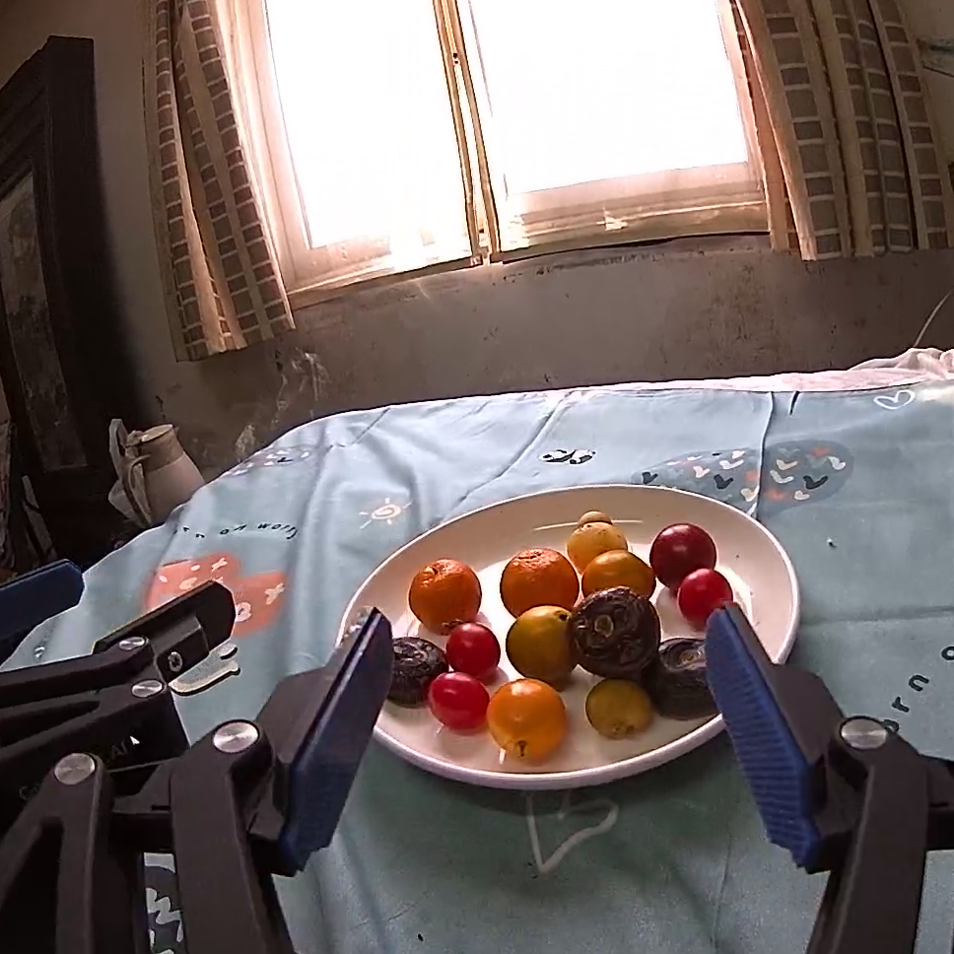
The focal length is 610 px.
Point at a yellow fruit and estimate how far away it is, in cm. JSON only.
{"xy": [537, 639], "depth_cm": 28.5}
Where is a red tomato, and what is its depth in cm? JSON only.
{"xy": [460, 702], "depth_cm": 27.0}
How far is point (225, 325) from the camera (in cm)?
112.0
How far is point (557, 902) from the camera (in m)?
0.188
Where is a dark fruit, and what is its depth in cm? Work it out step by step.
Position in the image: (613, 630)
Opposite edges: (584, 667), (646, 600)
Span in the image = √((646 - 584)² + (667 - 600)²) = 91 px
Real span ≈ 4.2 cm
Depth = focal length · real span / span in the image = 610 · 4.2 / 91 = 28.2 cm
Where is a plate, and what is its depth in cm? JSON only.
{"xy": [488, 536], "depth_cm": 42.3}
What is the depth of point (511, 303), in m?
1.166
